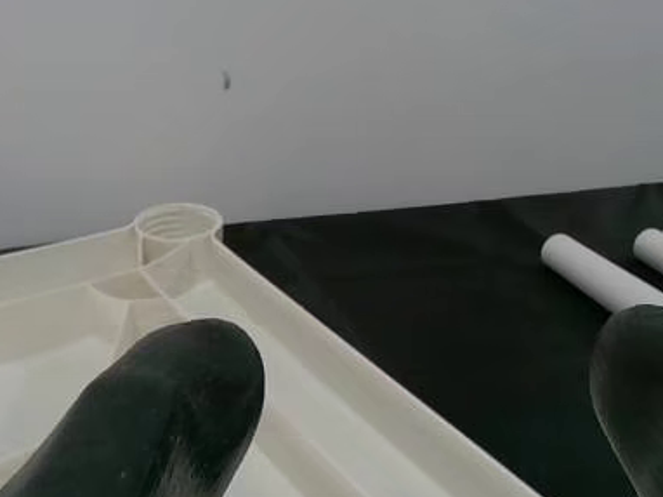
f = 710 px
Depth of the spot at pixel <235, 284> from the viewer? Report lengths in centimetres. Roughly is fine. 38 cm
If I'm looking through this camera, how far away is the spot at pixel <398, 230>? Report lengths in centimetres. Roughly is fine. 50 cm
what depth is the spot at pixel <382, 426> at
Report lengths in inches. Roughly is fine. 12 in
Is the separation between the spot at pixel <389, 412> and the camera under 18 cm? No
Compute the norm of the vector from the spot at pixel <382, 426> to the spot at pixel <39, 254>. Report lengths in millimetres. 198 mm
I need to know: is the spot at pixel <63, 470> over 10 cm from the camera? No
